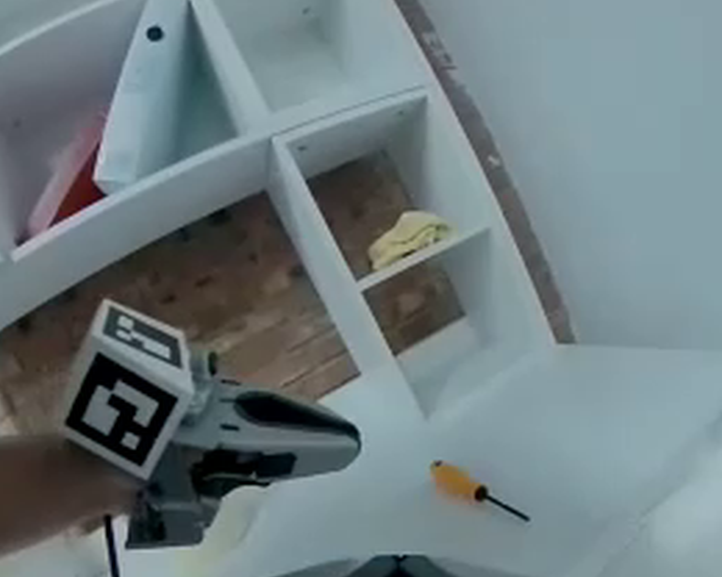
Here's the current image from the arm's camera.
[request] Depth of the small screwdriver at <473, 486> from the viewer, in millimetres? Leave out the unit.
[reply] 390
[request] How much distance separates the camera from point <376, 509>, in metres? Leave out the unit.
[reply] 0.467
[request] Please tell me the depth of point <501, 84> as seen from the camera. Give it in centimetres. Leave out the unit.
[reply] 92.7
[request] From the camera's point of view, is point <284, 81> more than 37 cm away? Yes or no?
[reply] yes
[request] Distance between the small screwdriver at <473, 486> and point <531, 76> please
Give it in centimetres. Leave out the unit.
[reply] 84.3
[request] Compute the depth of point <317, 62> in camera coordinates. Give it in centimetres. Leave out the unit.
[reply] 86.6
